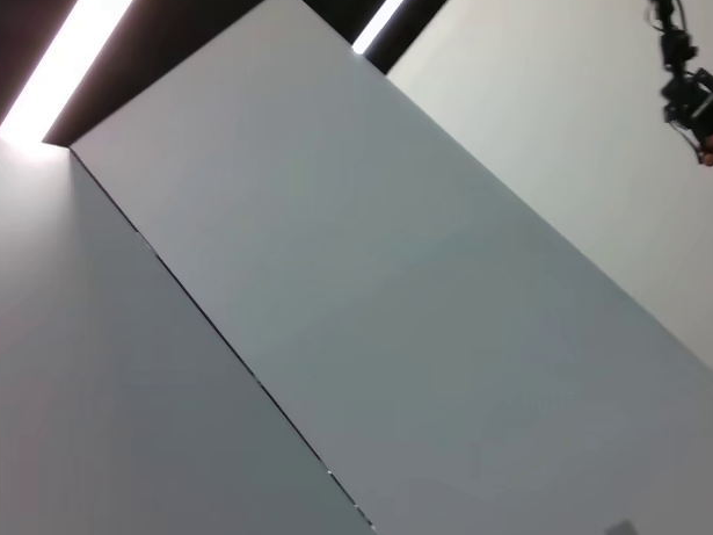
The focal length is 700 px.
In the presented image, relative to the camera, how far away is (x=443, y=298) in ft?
2.809

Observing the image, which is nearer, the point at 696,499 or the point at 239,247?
the point at 696,499

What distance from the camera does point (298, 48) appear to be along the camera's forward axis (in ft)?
3.343

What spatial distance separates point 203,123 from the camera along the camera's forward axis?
99.8cm

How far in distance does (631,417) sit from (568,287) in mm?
160

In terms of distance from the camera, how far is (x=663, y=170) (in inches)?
81.40

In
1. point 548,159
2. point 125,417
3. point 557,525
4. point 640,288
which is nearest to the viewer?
point 125,417

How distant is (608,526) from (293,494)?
33.1 cm

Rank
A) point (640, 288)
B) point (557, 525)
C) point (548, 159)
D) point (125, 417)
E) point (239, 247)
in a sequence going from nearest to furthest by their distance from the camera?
point (125, 417)
point (557, 525)
point (239, 247)
point (640, 288)
point (548, 159)

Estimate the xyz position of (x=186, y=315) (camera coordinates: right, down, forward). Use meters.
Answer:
(-0.217, 0.061, 0.895)

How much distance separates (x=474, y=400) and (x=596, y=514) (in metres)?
0.169

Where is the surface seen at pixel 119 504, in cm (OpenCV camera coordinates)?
(-19.2, 19.3, 57.5)

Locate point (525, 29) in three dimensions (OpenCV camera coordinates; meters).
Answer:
(0.583, -0.821, 2.474)

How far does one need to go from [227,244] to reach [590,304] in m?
0.459

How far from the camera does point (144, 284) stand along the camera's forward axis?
88.4 cm

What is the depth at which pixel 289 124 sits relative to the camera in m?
0.974

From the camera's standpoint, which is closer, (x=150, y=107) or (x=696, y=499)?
(x=696, y=499)

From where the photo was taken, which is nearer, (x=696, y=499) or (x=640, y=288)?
(x=696, y=499)

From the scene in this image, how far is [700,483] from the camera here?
0.746 m

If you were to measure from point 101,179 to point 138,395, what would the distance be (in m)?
0.406

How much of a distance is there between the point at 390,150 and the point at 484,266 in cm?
20.4

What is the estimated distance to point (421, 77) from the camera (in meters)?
2.830

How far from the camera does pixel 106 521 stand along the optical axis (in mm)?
550
